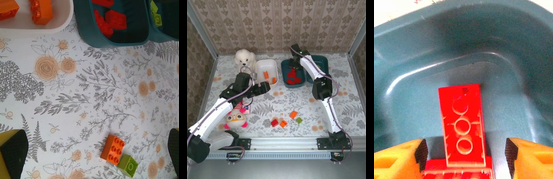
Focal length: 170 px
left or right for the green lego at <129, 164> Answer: right
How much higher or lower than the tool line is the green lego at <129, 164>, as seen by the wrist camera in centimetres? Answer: 25.1 centimeters down
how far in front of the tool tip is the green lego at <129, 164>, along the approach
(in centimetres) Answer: 16.6 centimeters
